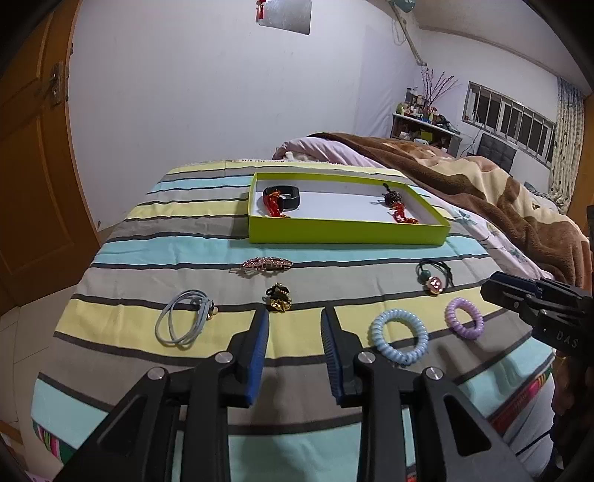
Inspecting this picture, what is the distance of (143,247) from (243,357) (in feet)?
0.742

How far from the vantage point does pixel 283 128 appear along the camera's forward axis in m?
1.381

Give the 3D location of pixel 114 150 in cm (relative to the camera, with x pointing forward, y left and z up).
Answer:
(81.5, 92.4, 54.1)

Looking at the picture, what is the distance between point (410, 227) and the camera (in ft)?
0.852

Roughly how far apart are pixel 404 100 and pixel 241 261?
2.820 meters

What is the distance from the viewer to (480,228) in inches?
17.91

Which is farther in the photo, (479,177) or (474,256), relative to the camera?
(479,177)

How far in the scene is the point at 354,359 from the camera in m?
0.077

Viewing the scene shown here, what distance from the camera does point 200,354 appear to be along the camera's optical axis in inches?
5.77

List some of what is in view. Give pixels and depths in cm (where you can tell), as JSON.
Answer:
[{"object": "blue coil tie", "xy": [399, 337]}, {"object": "grey-blue hair tie", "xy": [184, 320]}, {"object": "black-gold ornament", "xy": [278, 297], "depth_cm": 19.1}, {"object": "lime-green shallow box", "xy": [345, 231], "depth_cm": 25.4}, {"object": "black band", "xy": [287, 196]}, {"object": "brown blanket", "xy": [482, 185], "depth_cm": 62.1}]

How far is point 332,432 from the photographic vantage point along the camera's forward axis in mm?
109

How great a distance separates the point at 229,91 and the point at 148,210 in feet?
3.711

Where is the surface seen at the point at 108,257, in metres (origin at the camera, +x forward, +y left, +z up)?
(0.210, 0.225, -0.004)

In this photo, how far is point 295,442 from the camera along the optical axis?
103 mm

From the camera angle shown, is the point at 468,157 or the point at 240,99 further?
the point at 240,99

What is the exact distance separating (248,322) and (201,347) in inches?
1.69

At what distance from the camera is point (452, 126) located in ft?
5.300

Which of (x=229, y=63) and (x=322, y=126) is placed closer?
(x=229, y=63)
